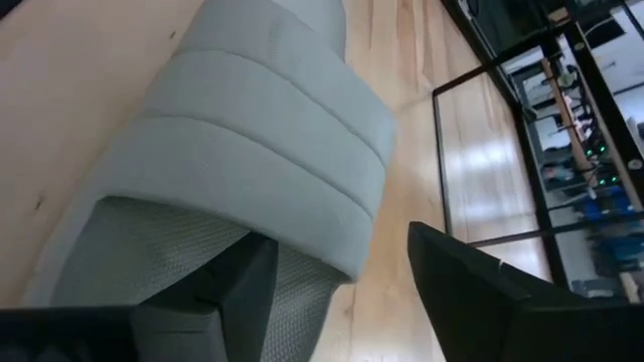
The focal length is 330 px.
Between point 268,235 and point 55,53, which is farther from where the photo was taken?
point 55,53

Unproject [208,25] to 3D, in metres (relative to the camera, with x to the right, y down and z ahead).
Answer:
(-0.033, -0.046, 0.097)

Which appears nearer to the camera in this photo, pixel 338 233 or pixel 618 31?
pixel 338 233

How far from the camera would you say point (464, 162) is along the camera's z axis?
411 millimetres

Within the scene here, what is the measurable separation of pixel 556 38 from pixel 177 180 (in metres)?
0.385

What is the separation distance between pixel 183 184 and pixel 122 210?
0.036m

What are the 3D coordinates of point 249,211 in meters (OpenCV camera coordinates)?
(-0.018, 0.008, 0.081)

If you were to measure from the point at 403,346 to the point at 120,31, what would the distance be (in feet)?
0.748

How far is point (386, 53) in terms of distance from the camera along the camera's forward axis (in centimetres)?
33.3

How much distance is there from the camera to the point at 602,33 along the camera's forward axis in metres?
3.548

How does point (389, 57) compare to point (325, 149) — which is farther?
point (389, 57)

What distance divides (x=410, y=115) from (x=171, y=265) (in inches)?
10.92

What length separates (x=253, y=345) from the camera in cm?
7.9

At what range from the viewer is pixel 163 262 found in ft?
0.350

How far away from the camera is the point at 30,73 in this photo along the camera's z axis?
10.8 centimetres

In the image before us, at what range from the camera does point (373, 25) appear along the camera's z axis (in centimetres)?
33.1

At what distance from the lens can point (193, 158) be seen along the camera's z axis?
78mm

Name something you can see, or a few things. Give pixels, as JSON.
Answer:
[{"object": "footbed", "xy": [151, 250]}]
